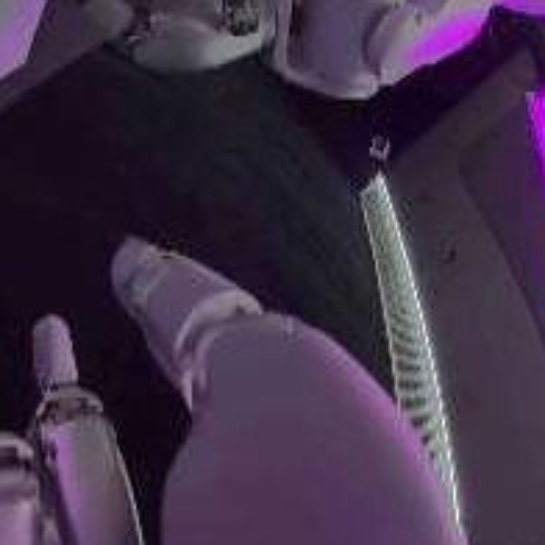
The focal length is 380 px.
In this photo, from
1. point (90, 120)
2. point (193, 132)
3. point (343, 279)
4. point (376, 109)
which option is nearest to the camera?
point (90, 120)

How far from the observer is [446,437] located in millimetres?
1403

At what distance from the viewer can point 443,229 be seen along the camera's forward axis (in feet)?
6.642

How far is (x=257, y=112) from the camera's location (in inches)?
74.27

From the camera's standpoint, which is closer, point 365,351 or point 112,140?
point 112,140

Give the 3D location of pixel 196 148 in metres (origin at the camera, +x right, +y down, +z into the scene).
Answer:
(-0.249, -0.351, 1.294)

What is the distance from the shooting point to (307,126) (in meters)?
2.434

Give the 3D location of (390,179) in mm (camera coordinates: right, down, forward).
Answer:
(827, -533, 2637)

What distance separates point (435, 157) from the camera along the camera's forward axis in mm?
2379

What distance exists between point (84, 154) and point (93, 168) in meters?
0.041

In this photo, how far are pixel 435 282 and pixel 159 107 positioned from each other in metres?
1.433

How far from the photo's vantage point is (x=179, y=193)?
3.651 ft

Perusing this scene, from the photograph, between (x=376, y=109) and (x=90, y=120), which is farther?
(x=376, y=109)

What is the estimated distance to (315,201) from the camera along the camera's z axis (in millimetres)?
1925

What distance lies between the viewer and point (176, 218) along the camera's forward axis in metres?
1.053

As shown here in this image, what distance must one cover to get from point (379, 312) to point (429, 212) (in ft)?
1.972

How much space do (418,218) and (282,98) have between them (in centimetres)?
96.8

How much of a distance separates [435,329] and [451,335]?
0.099 metres

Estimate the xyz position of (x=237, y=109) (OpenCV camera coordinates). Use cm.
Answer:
(-13.4, -60.6, 173.1)

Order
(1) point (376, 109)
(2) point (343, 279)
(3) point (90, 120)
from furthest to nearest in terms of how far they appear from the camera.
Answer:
(1) point (376, 109)
(2) point (343, 279)
(3) point (90, 120)

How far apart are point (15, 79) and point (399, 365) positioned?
1742mm

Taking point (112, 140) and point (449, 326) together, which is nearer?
point (112, 140)

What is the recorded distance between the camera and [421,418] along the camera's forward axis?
1.522 metres
